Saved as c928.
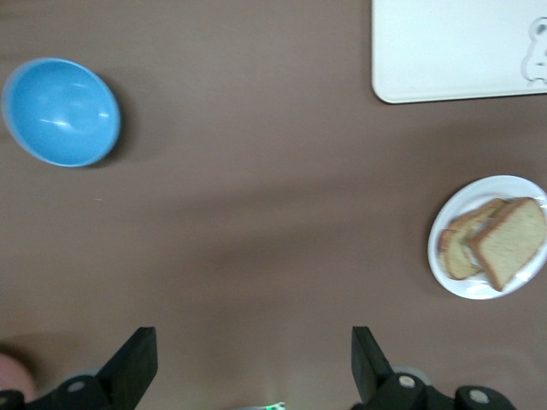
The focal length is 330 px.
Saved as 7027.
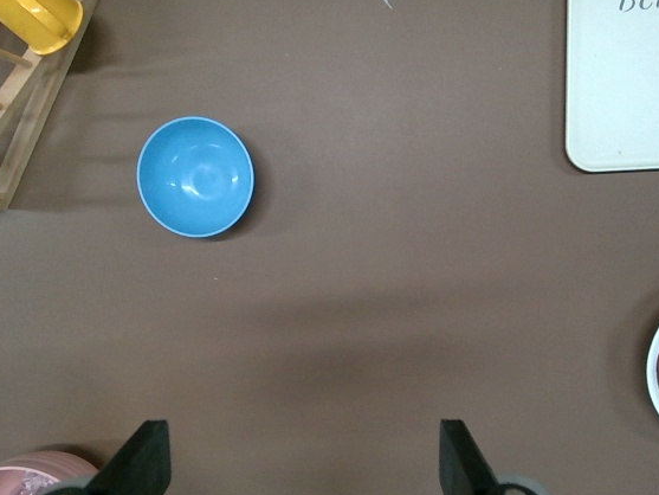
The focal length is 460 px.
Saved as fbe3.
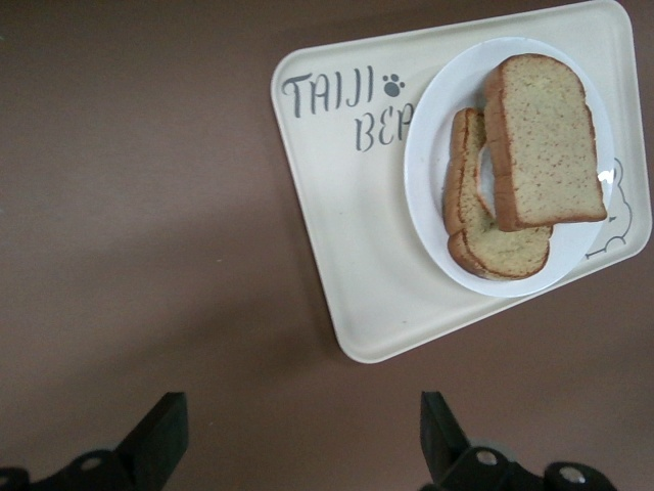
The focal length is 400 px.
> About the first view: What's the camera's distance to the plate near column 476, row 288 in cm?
57.9 cm
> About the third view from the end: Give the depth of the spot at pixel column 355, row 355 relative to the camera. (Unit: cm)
14.4 cm
